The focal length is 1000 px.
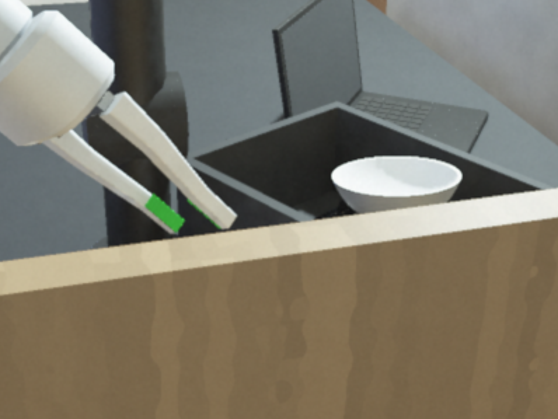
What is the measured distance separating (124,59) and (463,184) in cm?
42.1

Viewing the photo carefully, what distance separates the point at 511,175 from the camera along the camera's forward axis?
109.5cm

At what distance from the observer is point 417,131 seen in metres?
1.473

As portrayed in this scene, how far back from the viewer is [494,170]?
3.635 ft

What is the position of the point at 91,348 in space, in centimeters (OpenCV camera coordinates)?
(-6.1, 4.5, 32.3)

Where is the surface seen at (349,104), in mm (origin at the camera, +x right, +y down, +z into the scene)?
(110, -162, 1554)

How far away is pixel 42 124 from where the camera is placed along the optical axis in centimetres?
57.8

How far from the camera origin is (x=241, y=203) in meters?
1.054

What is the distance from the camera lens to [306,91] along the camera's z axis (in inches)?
54.19

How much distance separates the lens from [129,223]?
3.419 feet

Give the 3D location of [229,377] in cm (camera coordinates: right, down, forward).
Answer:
(-1.7, 5.9, 34.6)

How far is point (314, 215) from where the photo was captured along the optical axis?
1.253 meters

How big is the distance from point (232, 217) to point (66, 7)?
149.0 centimetres

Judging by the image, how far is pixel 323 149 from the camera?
127.1 centimetres

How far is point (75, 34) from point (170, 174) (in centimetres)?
9.7
